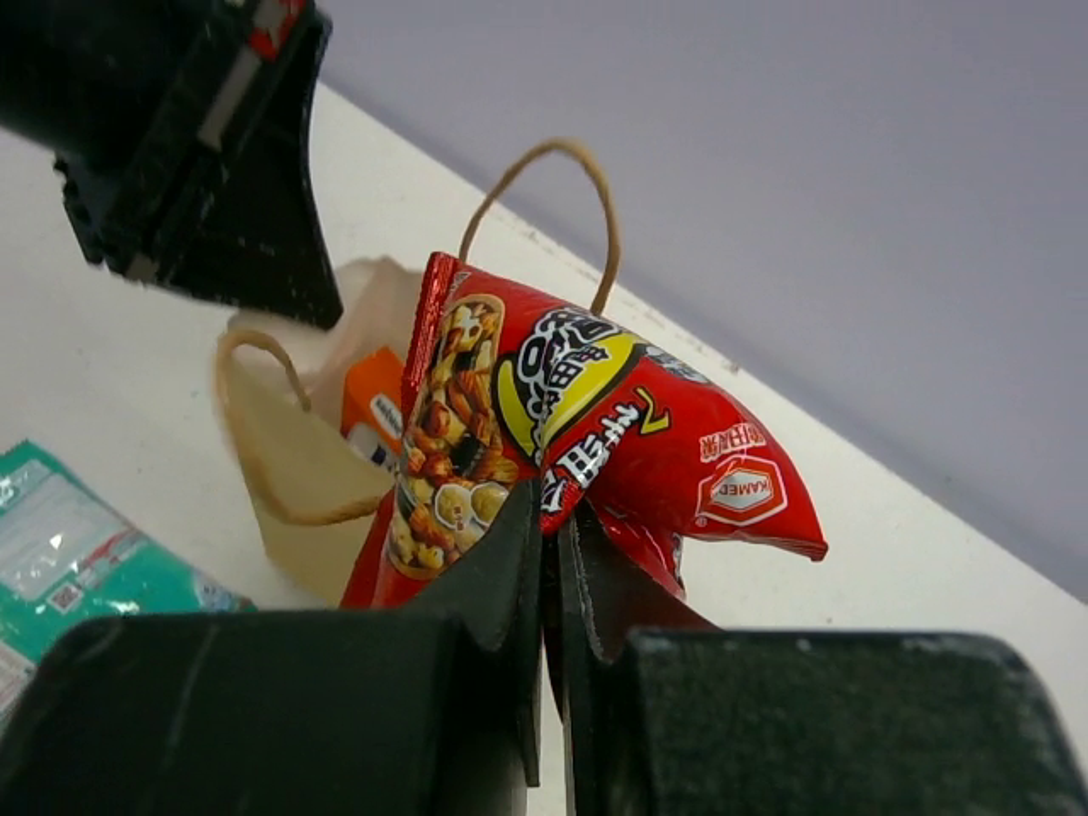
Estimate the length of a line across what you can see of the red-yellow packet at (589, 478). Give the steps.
Physical span ≈ 9.9 cm
Edge pixels: (405, 432), (822, 537)
Apparent span = √((822 - 405)² + (537 - 432)²) = 430 px
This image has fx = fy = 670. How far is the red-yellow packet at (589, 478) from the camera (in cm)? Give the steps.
Distance = focal length × physical span / apparent span = 670 × 9.9 / 430 = 15.4 cm
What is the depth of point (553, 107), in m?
0.59
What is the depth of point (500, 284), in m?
0.17
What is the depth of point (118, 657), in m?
0.03
